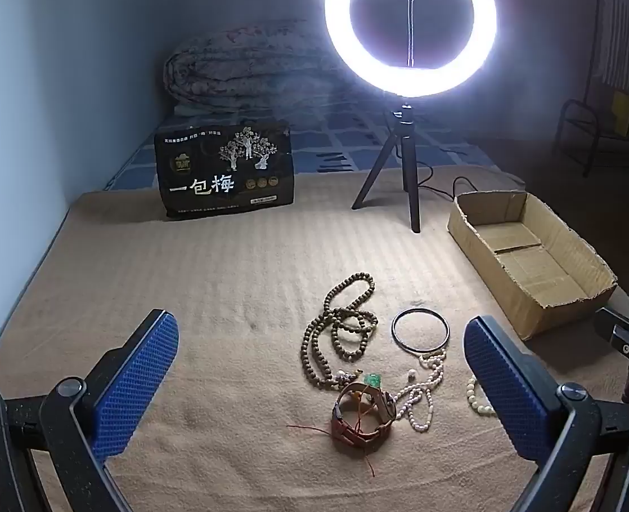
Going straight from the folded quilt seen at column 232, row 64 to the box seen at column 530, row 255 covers 42.9 inches.
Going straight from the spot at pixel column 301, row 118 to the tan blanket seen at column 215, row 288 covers 31.9 inches.
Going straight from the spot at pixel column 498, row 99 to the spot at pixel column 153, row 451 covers 84.5 inches.
